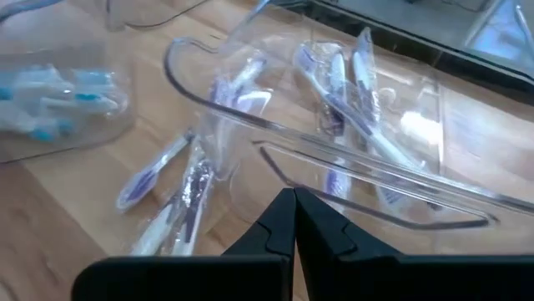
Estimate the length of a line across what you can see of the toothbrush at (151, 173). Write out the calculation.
Real span ≈ 7.4 cm
Endpoints: (117, 208), (192, 132)
Span in the image = √((192 - 117)² + (208 - 132)²) = 107 px
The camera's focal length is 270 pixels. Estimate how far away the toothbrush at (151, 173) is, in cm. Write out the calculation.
Distance = focal length · real span / span in the image = 270 · 7.4 / 107 = 18.7 cm
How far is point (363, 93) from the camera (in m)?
0.25
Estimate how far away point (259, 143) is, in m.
0.21
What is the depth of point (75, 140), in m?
0.20
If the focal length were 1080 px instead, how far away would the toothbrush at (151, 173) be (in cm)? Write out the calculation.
Distance = focal length · real span / span in the image = 1080 · 7.4 / 107 = 74.7 cm
